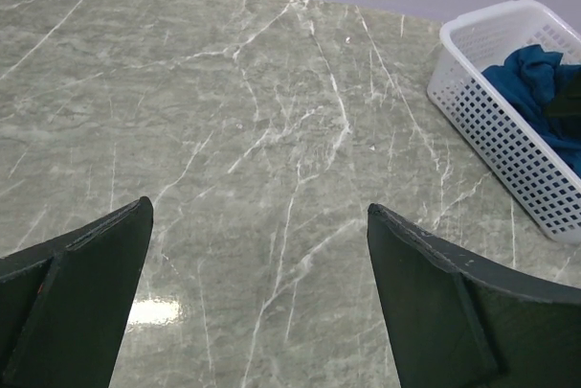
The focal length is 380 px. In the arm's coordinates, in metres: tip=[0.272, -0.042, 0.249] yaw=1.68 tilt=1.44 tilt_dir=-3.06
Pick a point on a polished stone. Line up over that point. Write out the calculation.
Polished stone: pixel (265, 113)
Where the gripper would land: (202, 316)
Error right in the picture ≈ 0.050 m
Error up in the picture ≈ 0.246 m
Picture right, in the arm's axes = (cos(yaw), sin(yaw)) = (cos(1.68), sin(1.68)) = (-0.109, 0.994)
Picture up, in the arm's axes = (-sin(yaw), cos(yaw)) = (-0.994, -0.109)
Move = error right × picture right + error up × picture up = 0.050 × (-0.109, 0.994) + 0.246 × (-0.994, -0.109) = (-0.250, 0.023) m
Goal = tip + move = (0.272, -0.042) + (-0.250, 0.023) = (0.022, -0.019) m
Length of the move = √((-0.250)² + 0.023²) = 0.251 m
Lined up already (within 0.02 m)? 0.251 ≥ 0.02, so no
